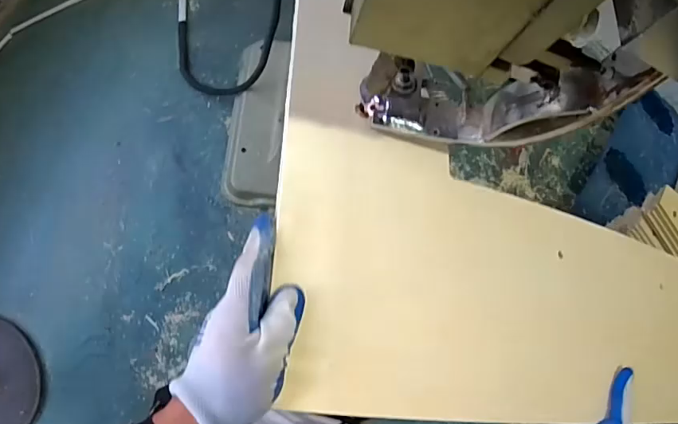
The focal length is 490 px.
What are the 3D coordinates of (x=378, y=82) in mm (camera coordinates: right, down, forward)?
(33, -103, 379)

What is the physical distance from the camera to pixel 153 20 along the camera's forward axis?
1525 mm

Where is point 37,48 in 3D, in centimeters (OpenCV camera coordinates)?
(-101.6, -64.6, 143.4)

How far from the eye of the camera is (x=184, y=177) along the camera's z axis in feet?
4.748

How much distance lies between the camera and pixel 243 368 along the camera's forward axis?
0.309m

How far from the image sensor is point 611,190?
1.517 m

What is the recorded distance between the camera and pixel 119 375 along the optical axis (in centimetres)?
126.6

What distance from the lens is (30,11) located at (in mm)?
1459

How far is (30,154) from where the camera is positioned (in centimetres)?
135.3

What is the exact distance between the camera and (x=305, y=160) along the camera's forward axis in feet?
1.344

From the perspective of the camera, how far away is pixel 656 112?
1664mm

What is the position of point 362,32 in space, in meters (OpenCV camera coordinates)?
(0.016, -0.104, 0.270)
